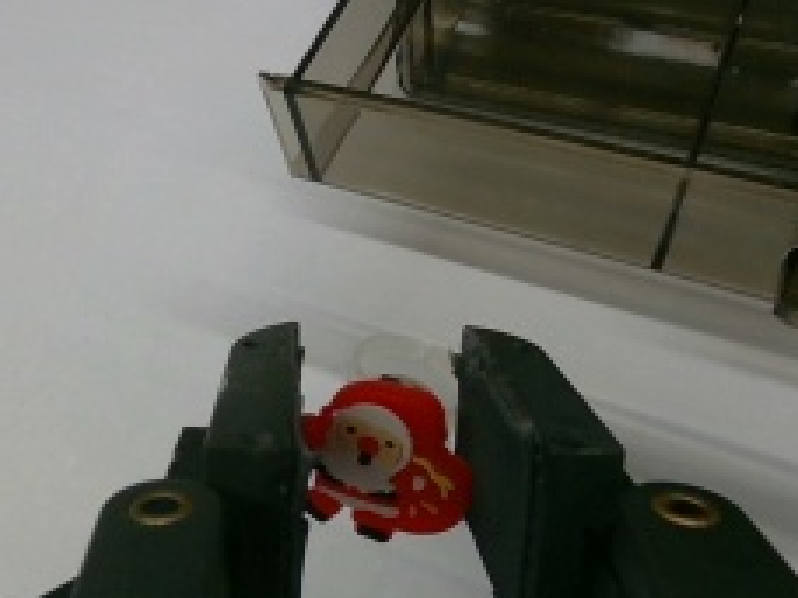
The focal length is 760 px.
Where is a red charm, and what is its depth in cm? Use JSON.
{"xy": [386, 473], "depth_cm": 9.1}
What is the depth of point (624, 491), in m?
0.07
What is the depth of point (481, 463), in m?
0.09
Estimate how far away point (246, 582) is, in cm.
7.5
